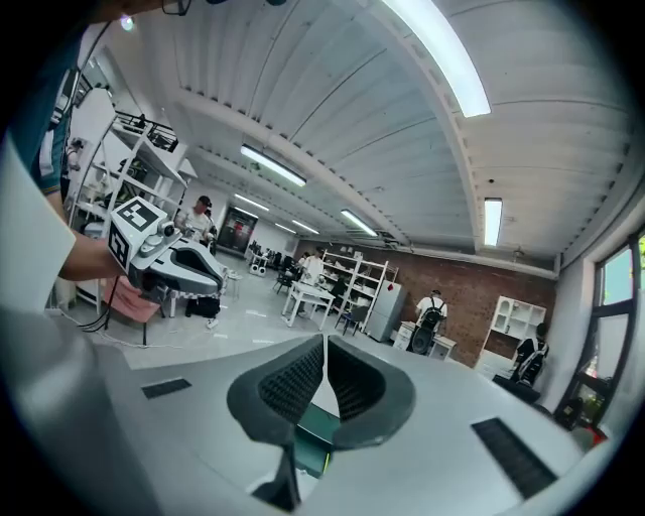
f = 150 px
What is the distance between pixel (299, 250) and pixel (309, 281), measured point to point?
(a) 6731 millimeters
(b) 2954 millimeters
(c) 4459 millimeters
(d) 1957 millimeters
b
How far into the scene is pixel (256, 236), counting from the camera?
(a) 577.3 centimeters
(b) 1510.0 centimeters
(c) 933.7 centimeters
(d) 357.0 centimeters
a
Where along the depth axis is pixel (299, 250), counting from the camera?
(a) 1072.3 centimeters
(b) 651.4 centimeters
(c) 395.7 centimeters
b
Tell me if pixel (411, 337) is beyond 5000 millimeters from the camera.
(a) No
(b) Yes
a
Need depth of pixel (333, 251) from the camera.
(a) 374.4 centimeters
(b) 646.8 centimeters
b
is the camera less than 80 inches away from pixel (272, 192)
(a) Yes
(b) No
b
